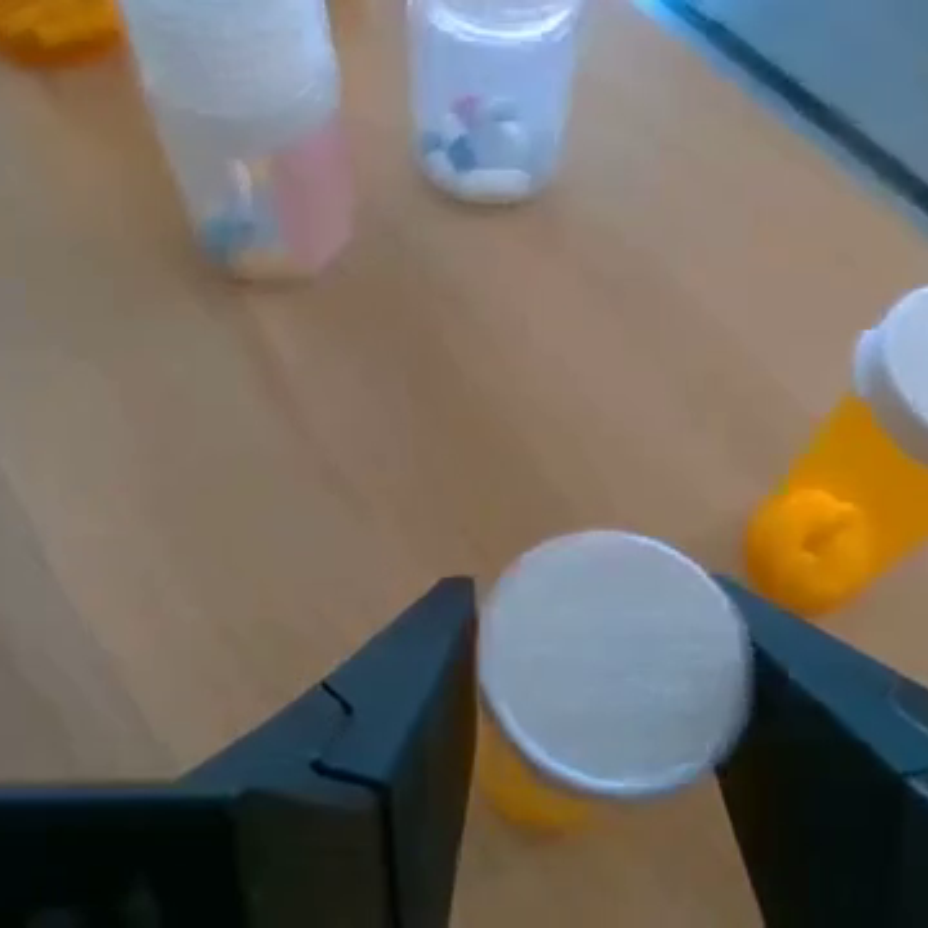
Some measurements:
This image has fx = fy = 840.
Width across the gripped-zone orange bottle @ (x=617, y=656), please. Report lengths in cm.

2.6

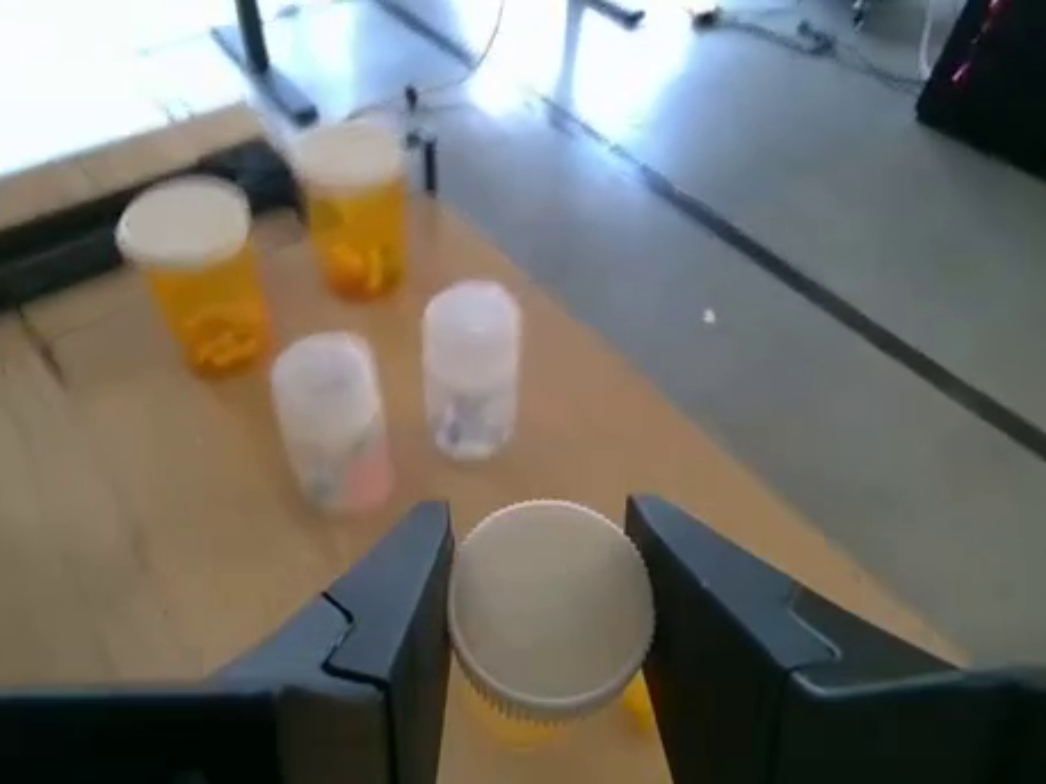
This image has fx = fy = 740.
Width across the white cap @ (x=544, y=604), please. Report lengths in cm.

2.5

